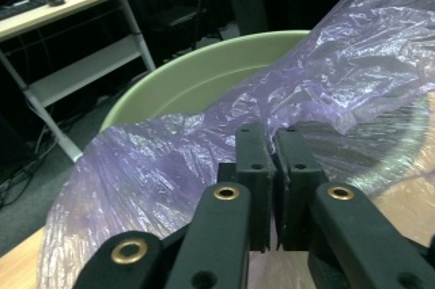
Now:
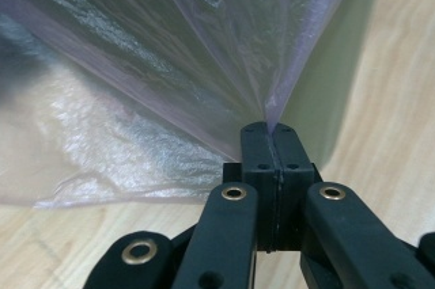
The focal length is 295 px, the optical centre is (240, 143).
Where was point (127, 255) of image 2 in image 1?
on the gripper
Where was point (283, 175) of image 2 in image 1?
on the gripper
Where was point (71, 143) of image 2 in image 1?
hidden
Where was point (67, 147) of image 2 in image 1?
hidden
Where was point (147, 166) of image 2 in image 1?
hidden
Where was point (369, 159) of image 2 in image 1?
hidden
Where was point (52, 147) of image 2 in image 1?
hidden
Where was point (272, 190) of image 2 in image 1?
on the gripper
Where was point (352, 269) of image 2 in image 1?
on the gripper
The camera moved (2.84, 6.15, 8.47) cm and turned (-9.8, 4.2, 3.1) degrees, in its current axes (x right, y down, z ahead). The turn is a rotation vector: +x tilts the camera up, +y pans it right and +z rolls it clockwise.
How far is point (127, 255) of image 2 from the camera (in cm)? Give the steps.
Match in image 1: it moves with the camera, so can't triangulate
Depth ≈ 5.8 cm
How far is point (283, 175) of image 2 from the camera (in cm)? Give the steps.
Match in image 1: it moves with the camera, so can't triangulate
Depth ≈ 8.4 cm
